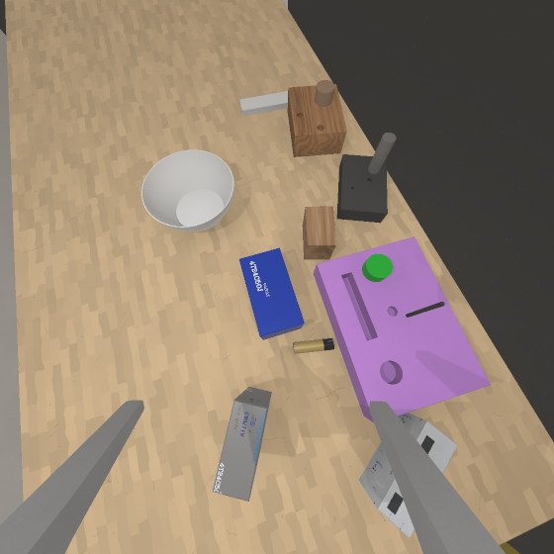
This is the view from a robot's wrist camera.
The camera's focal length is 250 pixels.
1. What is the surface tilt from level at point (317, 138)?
89 degrees
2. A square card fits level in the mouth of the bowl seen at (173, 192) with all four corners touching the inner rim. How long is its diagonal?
5 inches
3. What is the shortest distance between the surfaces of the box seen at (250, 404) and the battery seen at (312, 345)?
2 inches
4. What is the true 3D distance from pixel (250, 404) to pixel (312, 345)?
5 inches
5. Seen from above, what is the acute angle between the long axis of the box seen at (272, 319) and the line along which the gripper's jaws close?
73 degrees
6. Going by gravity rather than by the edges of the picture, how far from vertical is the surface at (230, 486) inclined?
90 degrees
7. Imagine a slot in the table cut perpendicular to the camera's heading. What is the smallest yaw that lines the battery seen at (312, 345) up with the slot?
6 degrees
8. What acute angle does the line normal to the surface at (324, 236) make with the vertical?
0 degrees
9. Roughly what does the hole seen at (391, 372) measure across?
1 inch
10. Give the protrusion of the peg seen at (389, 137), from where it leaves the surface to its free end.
2 inches
